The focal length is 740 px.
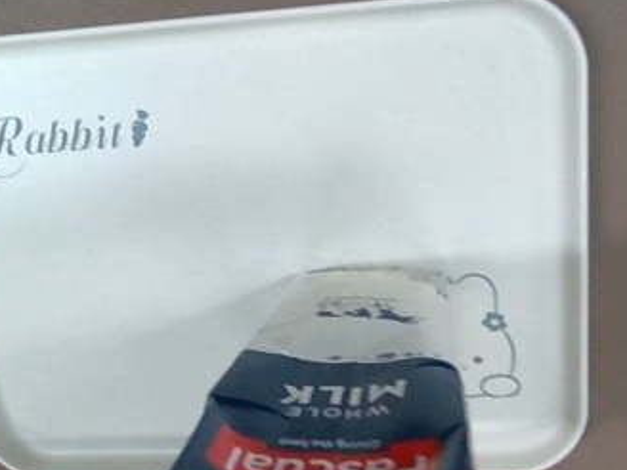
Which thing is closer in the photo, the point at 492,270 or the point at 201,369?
the point at 492,270

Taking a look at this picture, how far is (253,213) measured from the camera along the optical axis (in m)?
0.34

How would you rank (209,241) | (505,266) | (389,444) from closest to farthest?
(389,444) → (505,266) → (209,241)

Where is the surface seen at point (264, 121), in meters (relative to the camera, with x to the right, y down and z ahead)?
(-0.020, -0.049, 0.323)

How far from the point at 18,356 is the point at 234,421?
8.73 inches

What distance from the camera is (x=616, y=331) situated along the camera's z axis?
325 mm

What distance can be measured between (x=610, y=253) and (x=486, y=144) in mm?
75

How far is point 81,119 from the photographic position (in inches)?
13.30

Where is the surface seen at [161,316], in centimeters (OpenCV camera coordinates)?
(-7.1, 3.9, 35.7)

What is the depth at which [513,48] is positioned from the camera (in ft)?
0.97

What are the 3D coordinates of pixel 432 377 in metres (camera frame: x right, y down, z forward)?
(0.035, 0.041, 0.211)

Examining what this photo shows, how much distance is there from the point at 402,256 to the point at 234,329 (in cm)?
8.8

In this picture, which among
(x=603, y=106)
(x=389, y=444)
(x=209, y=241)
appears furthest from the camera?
(x=209, y=241)

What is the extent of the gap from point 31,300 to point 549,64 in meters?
0.26

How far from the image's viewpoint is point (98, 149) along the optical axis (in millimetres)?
340

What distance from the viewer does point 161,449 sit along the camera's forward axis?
1.235 feet

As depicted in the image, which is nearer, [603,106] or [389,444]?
[389,444]

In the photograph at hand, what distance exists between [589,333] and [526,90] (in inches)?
4.51

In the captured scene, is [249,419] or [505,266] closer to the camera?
[249,419]

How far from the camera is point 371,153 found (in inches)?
12.53

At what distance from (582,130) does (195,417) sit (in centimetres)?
22.6

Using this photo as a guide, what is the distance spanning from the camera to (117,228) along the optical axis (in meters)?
0.35

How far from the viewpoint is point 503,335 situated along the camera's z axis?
330 mm
